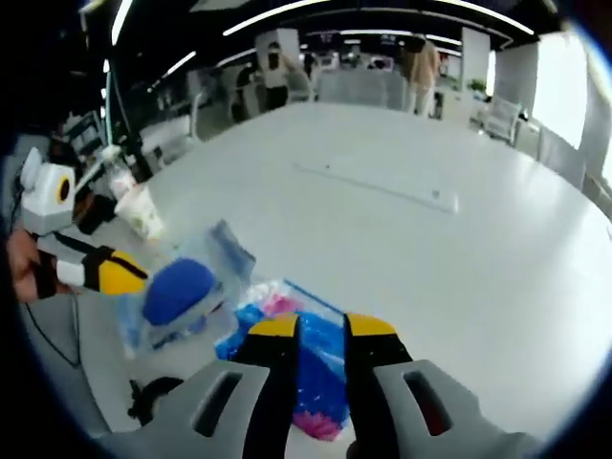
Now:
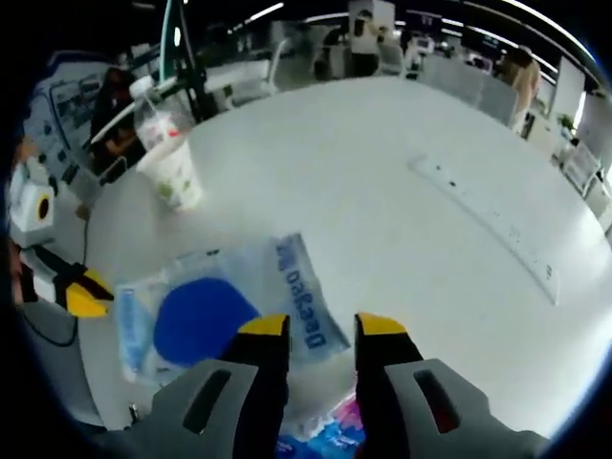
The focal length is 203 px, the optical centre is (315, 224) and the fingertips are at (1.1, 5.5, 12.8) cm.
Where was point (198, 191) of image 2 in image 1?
[159, 221]
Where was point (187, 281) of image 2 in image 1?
[164, 266]
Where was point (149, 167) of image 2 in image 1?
[124, 208]
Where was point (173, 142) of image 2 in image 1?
[137, 189]
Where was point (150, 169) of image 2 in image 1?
[125, 209]
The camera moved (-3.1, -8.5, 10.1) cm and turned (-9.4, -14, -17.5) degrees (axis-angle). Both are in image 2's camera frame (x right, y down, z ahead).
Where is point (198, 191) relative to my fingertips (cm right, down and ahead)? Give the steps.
In image 1: (159, 221)
Lens distortion: too large to triangulate
Depth by eye ≈ 21.8 cm
Right of the camera ≈ -14.5 cm
Down from the camera ≈ -4.0 cm
Offset = (right, down, depth) - fingertips = (-14.5, -4.0, 21.8) - (1.1, 5.5, 12.8) = (-15.6, -9.5, 9.0) cm
Between the fingers? no
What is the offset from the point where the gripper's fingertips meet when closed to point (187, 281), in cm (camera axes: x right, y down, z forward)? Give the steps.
In image 1: (164, 266)
Lens distortion: too large to triangulate
Depth by eye ≈ 15.2 cm
Right of the camera ≈ -11.6 cm
Down from the camera ≈ 5.2 cm
Offset = (right, down, depth) - fingertips = (-11.6, 5.2, 15.2) - (1.1, 5.5, 12.8) = (-12.7, -0.3, 2.4) cm
Between the fingers? no
